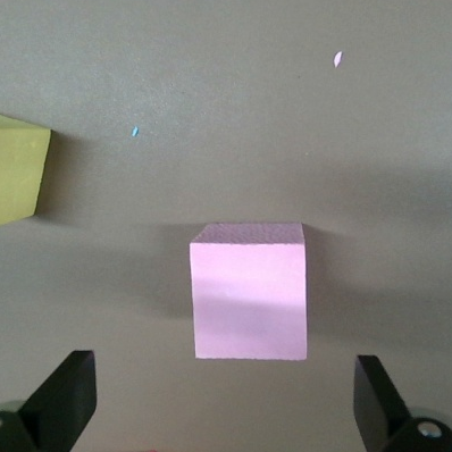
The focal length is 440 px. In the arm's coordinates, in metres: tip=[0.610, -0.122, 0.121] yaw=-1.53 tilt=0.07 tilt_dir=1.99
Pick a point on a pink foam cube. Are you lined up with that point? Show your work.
Pink foam cube: pixel (250, 291)
Spot straight below the gripper: (241, 314)
Error right in the image ≈ 0.005 m
Error up in the image ≈ 0.013 m
Image right, in the arm's axes = (cos(yaw), sin(yaw)) = (cos(-1.53), sin(-1.53)) = (0.041, -0.999)
Image up, in the arm's axes = (-sin(yaw), cos(yaw)) = (0.999, 0.041)
Move = error right × image right + error up × image up = 0.005 × (0.041, -0.999) + 0.013 × (0.999, 0.041) = (0.013, -0.004) m
Target = tip + move = (0.610, -0.122) + (0.013, -0.004) = (0.623, -0.126) m
Distance to move = √(0.013² + (-0.004)²) = 0.014 m
Lined up (within 0.02 m)? 0.014 < 0.02, so yes
